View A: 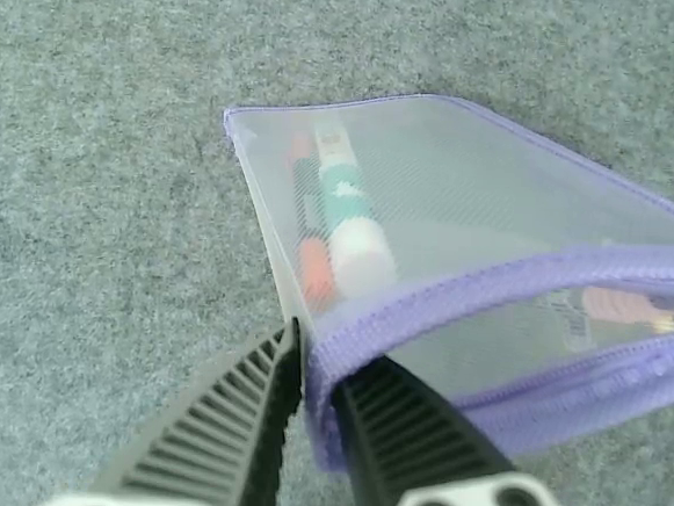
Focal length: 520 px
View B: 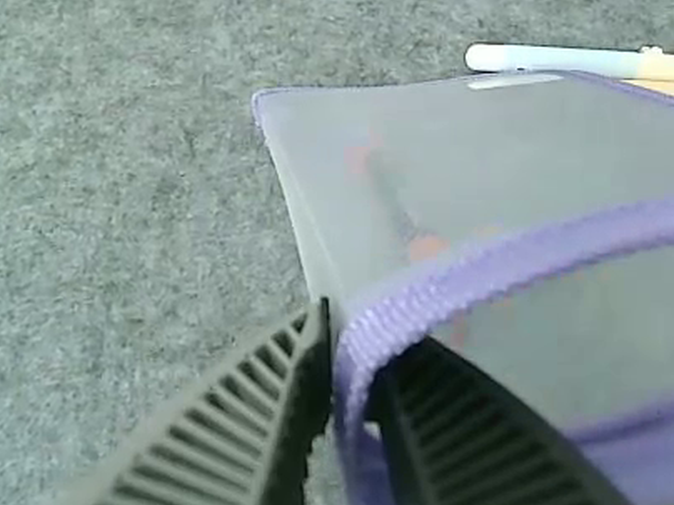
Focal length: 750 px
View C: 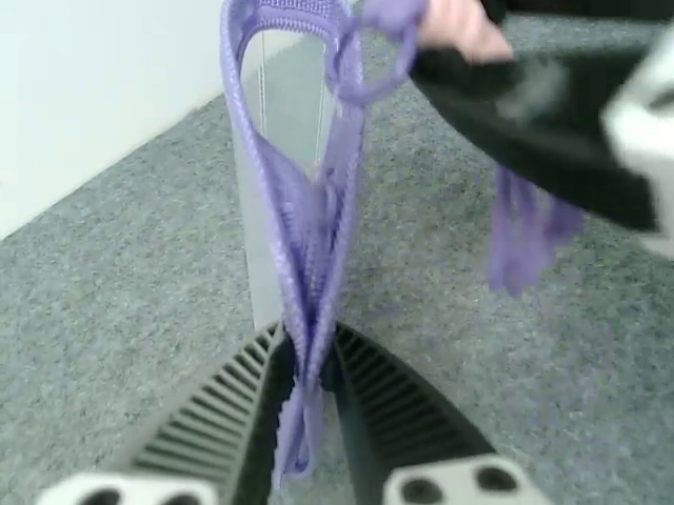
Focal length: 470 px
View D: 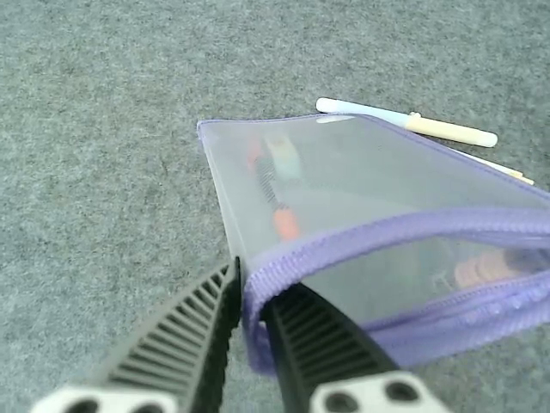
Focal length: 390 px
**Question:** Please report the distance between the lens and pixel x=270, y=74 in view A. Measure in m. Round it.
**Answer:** The estimated depth of pixel x=270, y=74 in view A from the camera is 0.30m.

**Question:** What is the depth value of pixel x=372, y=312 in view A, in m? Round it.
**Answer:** The distance between the lens and pixel x=372, y=312 in view A is 0.11m.

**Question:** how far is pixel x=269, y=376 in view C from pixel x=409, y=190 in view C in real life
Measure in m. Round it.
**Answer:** Pixel x=409, y=190 in view C and pixel x=269, y=376 in view C sit about 0.28m from each other.

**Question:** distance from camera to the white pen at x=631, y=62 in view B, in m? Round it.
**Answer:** From where the picture was taken, the white pen at x=631, y=62 in view B is about 0.30m away.

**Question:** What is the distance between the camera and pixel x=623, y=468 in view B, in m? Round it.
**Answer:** The depth at pixel x=623, y=468 in view B is 0.12m.

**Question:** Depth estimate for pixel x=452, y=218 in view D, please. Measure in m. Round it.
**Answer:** From the lens, pixel x=452, y=218 in view D is about 0.10m away.

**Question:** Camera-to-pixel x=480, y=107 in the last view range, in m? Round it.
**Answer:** The distance from the camera to pixel x=480, y=107 in the last view is 0.32m.

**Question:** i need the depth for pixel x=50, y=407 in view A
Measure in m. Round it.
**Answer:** Pixel x=50, y=407 in view A is at a depth of 0.26m.

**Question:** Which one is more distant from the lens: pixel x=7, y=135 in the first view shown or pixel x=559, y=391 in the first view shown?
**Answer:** As for pixel x=7, y=135 in the first view shown and pixel x=559, y=391 in the first view shown, the farther away is pixel x=7, y=135 in the first view shown.

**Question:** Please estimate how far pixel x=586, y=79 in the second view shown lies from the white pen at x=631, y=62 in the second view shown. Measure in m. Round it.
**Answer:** Measured in 3D, the distance from pixel x=586, y=79 in the second view shown to the white pen at x=631, y=62 in the second view shown is 0.03m.

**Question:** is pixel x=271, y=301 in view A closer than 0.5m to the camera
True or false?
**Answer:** true

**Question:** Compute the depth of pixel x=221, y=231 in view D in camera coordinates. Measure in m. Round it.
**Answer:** Along the camera's viewing axis, pixel x=221, y=231 in view D is 0.28m out.

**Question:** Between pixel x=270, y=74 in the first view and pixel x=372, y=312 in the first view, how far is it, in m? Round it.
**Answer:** Between pixel x=372, y=312 in the first view and pixel x=270, y=74 in the first view, the distance is 0.22m.

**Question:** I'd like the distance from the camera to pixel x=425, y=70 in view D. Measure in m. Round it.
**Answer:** Relative to the camera, pixel x=425, y=70 in view D sits at a depth of 0.33m.

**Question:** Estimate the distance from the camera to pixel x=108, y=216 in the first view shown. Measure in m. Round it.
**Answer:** The depth of pixel x=108, y=216 in the first view shown is 0.28m.

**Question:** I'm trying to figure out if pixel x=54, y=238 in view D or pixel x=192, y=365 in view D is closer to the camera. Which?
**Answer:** Pixel x=54, y=238 in view D and pixel x=192, y=365 in view D differ in depth, and the closer of them is pixel x=192, y=365 in view D.

